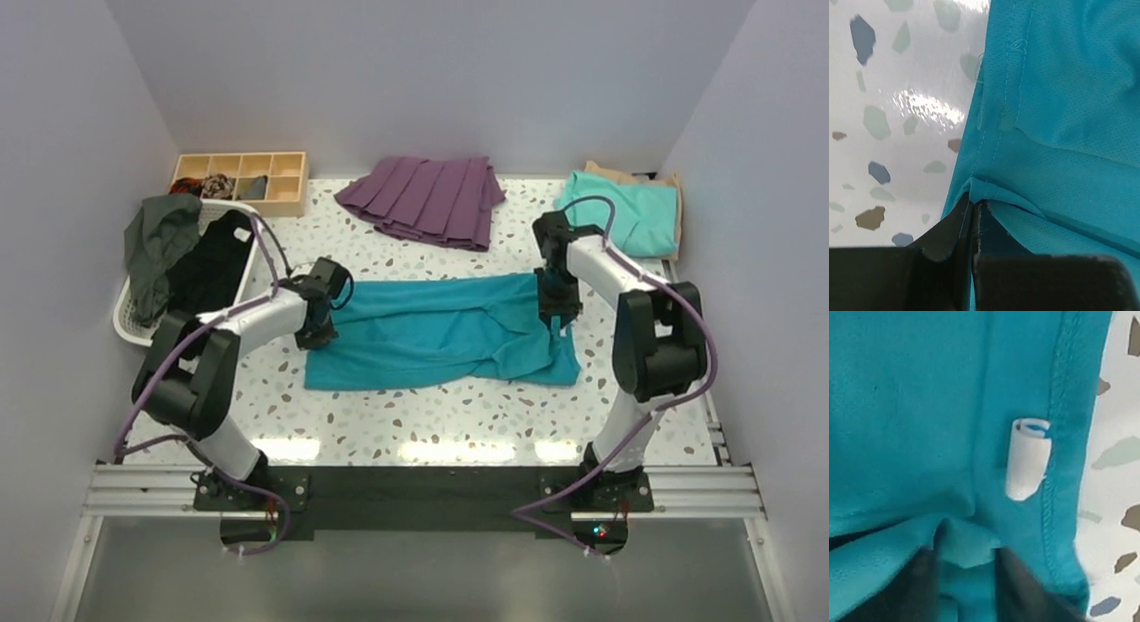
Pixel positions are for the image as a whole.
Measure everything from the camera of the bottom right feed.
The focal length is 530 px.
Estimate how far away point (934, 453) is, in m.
0.167
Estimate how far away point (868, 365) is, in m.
0.144
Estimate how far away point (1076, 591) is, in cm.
22.7
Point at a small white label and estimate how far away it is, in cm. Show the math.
Location: (1025, 457)
Opposite edges: (1007, 458), (1048, 462)
Apparent size = √((1048 − 1007)² + (462 − 458)²) = 41 px
True size ≈ 1.3 cm
Depth = focal length × true size ÷ apparent size = 530 × 1.3 ÷ 41 = 16.8 cm
